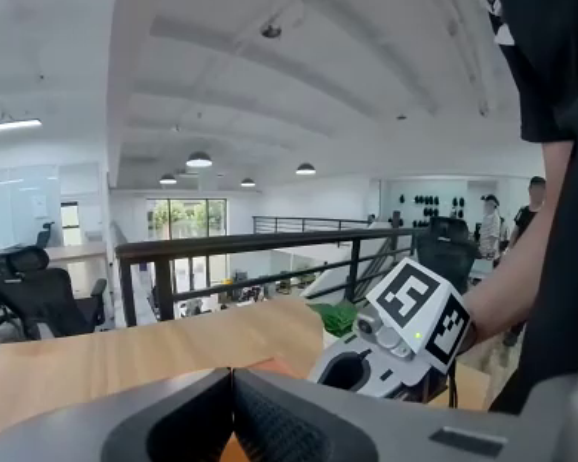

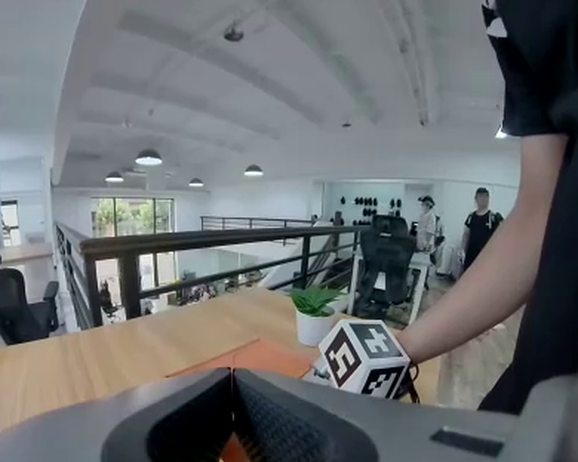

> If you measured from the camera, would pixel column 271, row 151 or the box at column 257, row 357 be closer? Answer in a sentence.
It's the box at column 257, row 357.
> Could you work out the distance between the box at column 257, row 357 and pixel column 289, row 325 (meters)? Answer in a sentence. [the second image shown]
My estimate is 0.31 meters.
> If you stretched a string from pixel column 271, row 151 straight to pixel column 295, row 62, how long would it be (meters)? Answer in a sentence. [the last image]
My estimate is 3.49 meters.
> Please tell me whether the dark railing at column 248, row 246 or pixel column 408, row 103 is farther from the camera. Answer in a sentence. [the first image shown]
I'd go with pixel column 408, row 103.
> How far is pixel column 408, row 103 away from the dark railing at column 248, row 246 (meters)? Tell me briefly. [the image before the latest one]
~5.39 meters
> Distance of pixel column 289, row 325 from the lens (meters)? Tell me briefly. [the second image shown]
Somewhere near 0.70 meters.
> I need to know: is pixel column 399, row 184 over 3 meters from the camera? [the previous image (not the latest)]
Yes
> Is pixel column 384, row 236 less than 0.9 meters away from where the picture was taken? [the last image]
No
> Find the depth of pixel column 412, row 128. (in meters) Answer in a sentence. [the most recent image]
Its depth is about 5.46 meters.
